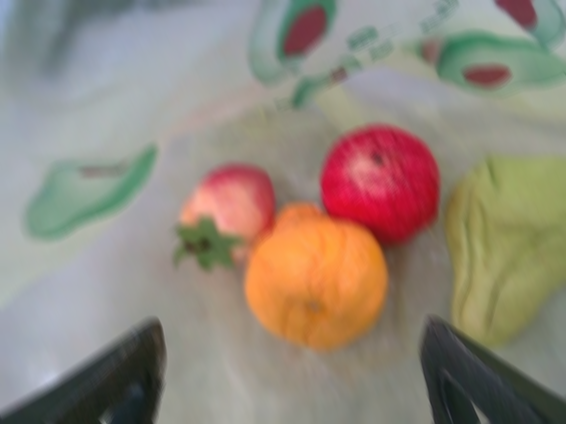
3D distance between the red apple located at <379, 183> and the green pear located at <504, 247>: 6.1 cm
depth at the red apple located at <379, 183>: 16.7 cm
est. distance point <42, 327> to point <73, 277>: 3.6 cm
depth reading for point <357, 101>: 29.0 cm
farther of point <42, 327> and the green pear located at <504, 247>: Point <42, 327>
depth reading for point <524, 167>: 15.4 cm
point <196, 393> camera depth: 18.1 cm
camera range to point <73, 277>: 24.4 cm
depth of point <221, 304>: 20.7 cm
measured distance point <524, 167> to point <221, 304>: 17.3 cm
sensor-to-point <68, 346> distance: 21.3 cm
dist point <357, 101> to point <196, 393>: 24.3 cm
